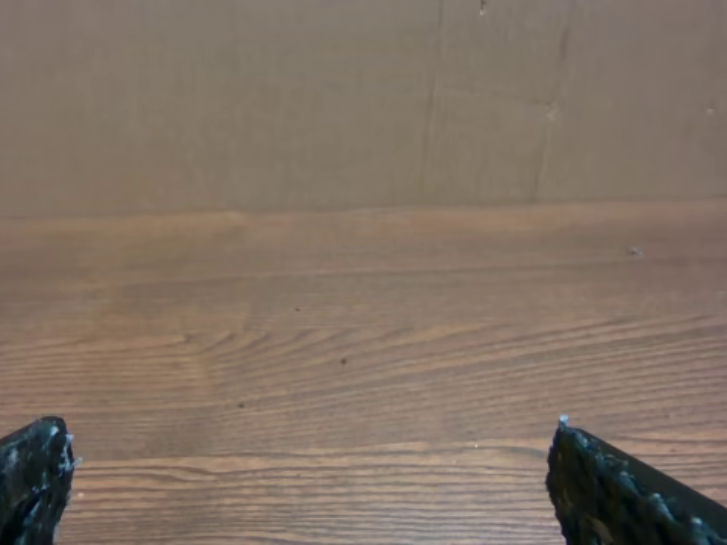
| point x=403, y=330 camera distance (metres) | 0.41 |
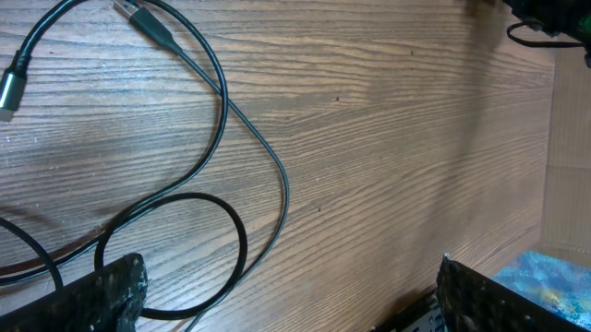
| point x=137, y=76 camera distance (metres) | 0.22 |
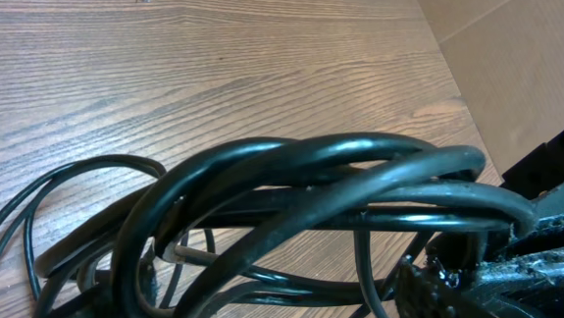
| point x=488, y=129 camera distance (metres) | 0.75 |
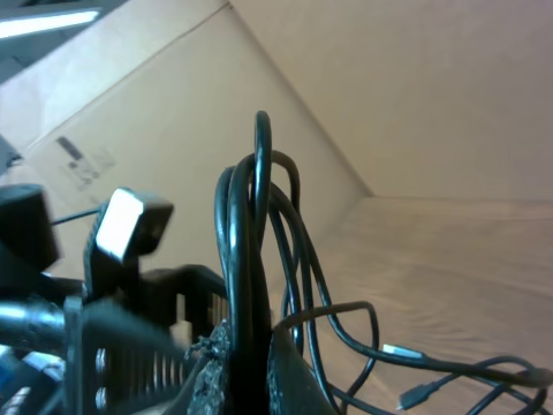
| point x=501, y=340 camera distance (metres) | 0.47 |
